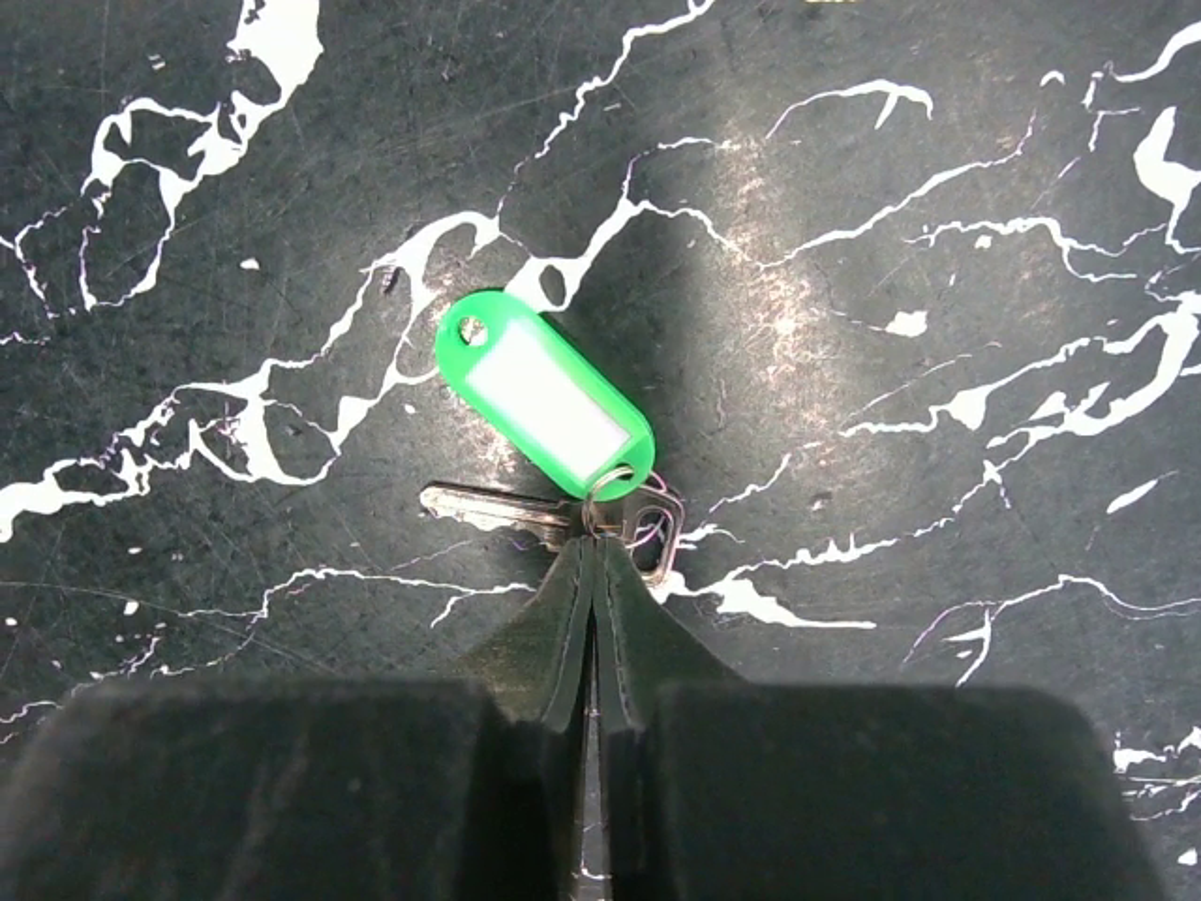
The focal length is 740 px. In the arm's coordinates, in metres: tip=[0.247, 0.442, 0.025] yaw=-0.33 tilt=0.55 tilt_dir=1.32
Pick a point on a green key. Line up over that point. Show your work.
Green key: at (501, 357)
Spot straight below the gripper: (595, 544)
Gap right in the picture ~ -0.017 m
Gap up in the picture ~ 0.041 m
Picture right, in the arm's axes = (cos(yaw), sin(yaw)) = (cos(-0.33), sin(-0.33)) = (0.946, -0.324)
Picture up, in the arm's axes = (-sin(yaw), cos(yaw)) = (0.324, 0.946)
Move = gap right * picture right + gap up * picture up = -0.017 * (0.946, -0.324) + 0.041 * (0.324, 0.946) = (-0.003, 0.044) m
Target = tip + move = (0.247, 0.442) + (-0.003, 0.044) = (0.244, 0.486) m
Distance to move = sqrt((-0.003)**2 + 0.044**2) = 0.044 m
Lined up already (within 0.02 m)? 0.044 >= 0.02, so no
